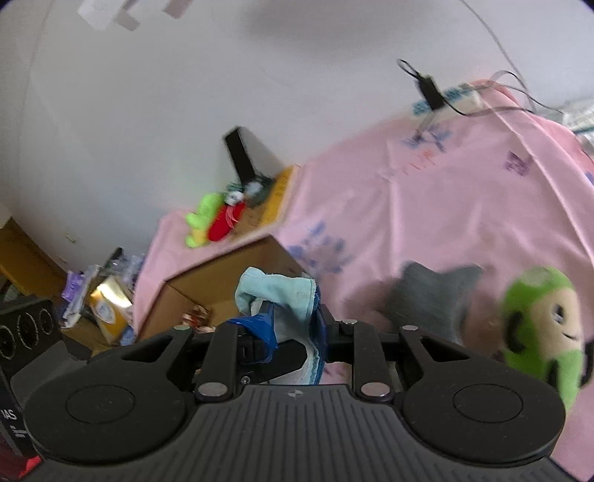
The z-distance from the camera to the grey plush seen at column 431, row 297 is 21.2 centimeters.
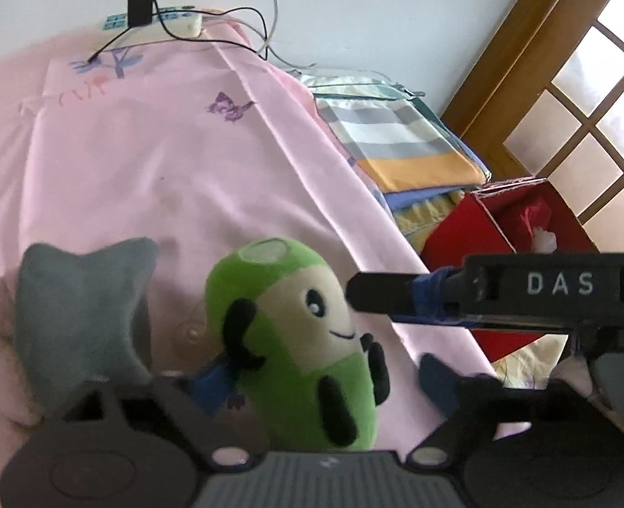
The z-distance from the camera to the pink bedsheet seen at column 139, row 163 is 26.5 centimeters.
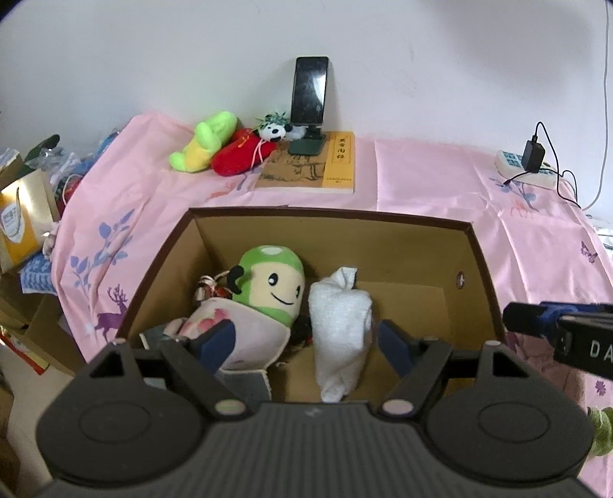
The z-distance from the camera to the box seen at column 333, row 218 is 30.0 centimeters.
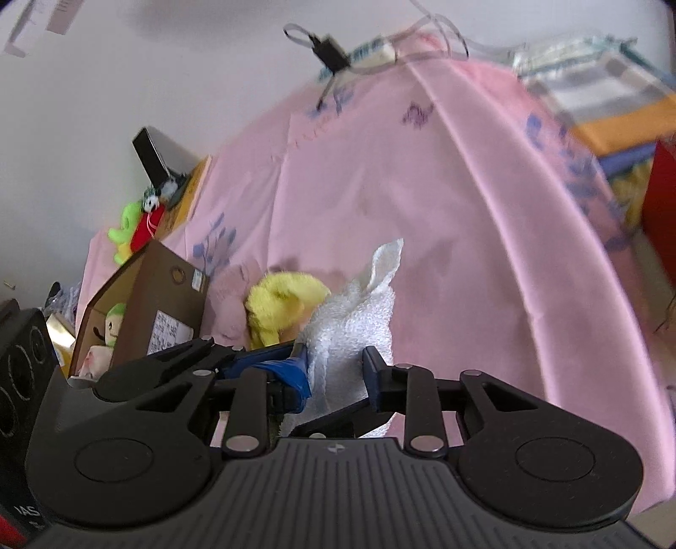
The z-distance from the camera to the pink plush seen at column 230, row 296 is 29.1 centimeters.
